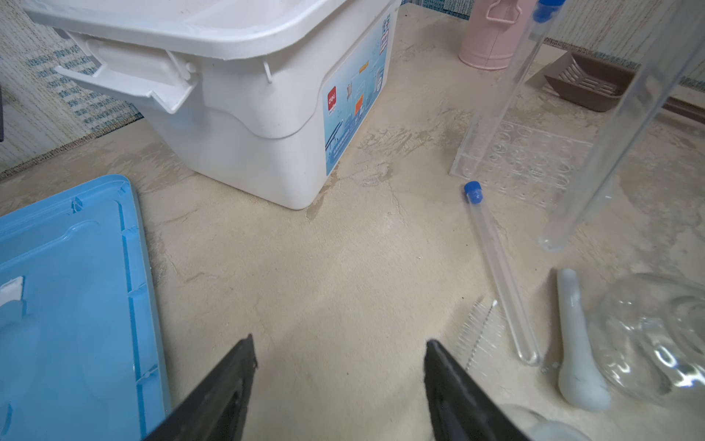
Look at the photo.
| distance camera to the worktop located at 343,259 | 240 millimetres |
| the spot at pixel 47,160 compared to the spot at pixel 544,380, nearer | the spot at pixel 544,380 |
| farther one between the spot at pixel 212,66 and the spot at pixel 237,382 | the spot at pixel 212,66 |
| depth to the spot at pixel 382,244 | 247 millimetres |
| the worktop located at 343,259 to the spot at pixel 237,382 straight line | 165 millimetres |
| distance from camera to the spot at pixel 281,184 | 234 millimetres |
